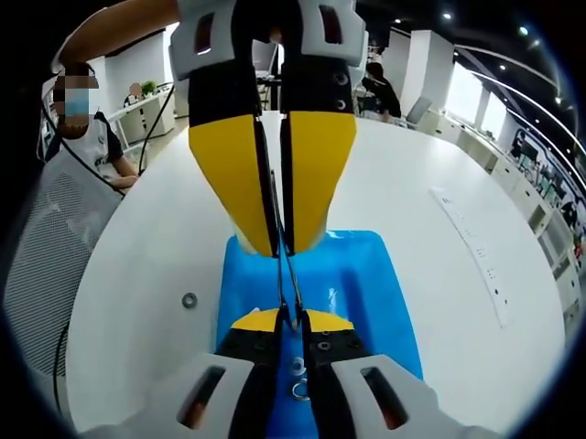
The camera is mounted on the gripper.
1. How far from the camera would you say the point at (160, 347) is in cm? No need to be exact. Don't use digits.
eleven centimetres
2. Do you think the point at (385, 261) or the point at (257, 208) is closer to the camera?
the point at (257, 208)
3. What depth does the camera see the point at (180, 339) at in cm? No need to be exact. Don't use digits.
twelve centimetres
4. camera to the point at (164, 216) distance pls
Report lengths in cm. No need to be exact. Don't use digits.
twenty-two centimetres
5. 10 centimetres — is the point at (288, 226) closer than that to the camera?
yes
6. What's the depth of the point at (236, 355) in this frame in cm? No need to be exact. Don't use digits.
six centimetres
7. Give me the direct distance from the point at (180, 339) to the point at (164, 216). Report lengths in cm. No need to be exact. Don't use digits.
seventeen centimetres
